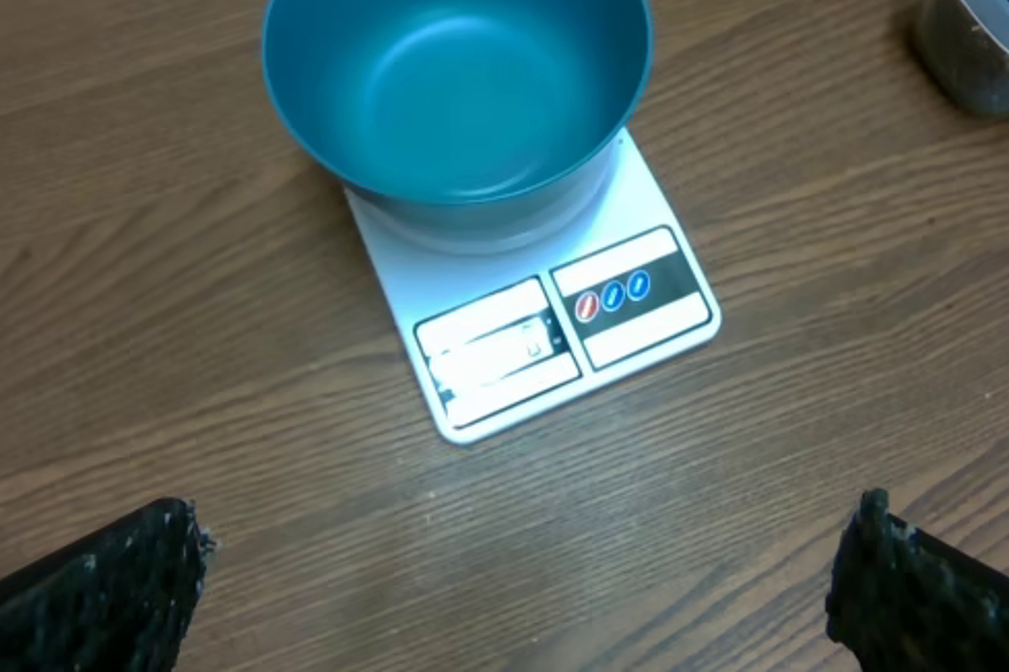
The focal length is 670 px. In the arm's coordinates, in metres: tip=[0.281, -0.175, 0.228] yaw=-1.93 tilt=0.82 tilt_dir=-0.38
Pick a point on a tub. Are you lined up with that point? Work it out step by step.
Tub: at (991, 54)
Going straight down, the gripper lands at: (510, 550)
Offset right in the image: about 0.250 m
Offset up in the image: about 0.249 m
Image right, in the arm's axes = (cos(yaw), sin(yaw)) = (cos(-1.93), sin(-1.93)) = (-0.352, -0.936)
Image up, in the arm's axes = (-sin(yaw), cos(yaw)) = (0.936, -0.352)
Move = offset right * image right + offset up * image up = 0.250 * (-0.352, -0.936) + 0.249 * (0.936, -0.352) = (0.145, -0.322) m
Target = tip + move = (0.281, -0.175) + (0.145, -0.322) = (0.426, -0.497) m
Length of the move = sqrt(0.145^2 + (-0.322)^2) = 0.353 m
Lined up (within 0.02 m)? 0.353 >= 0.02, so no
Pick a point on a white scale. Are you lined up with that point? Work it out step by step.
White scale: at (558, 322)
Going straight down, the gripper lands at: (510, 550)
Offset right in the image: about 0.021 m
Offset up in the image: about 0.106 m
Image right, in the arm's axes = (cos(yaw), sin(yaw)) = (cos(-1.93), sin(-1.93)) = (-0.352, -0.936)
Image up, in the arm's axes = (-sin(yaw), cos(yaw)) = (0.936, -0.352)
Move = offset right * image right + offset up * image up = 0.021 * (-0.352, -0.936) + 0.106 * (0.936, -0.352) = (0.092, -0.057) m
Target = tip + move = (0.281, -0.175) + (0.092, -0.057) = (0.373, -0.232) m
Length of the move = sqrt(0.092^2 + (-0.057)^2) = 0.108 m
Lined up (within 0.02 m)? 0.108 >= 0.02, so no
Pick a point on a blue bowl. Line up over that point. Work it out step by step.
Blue bowl: at (459, 71)
Going straight down, the gripper lands at: (510, 550)
Offset right in the image: about -0.031 m
Offset up in the image: about 0.234 m
Image right, in the arm's axes = (cos(yaw), sin(yaw)) = (cos(-1.93), sin(-1.93)) = (-0.352, -0.936)
Image up, in the arm's axes = (-sin(yaw), cos(yaw)) = (0.936, -0.352)
Move = offset right * image right + offset up * image up = -0.031 * (-0.352, -0.936) + 0.234 * (0.936, -0.352) = (0.230, -0.053) m
Target = tip + move = (0.281, -0.175) + (0.230, -0.053) = (0.511, -0.228) m
Length of the move = sqrt(0.230^2 + (-0.053)^2) = 0.236 m
Lined up before moving (within 0.02 m)? 0.236 >= 0.02, so no
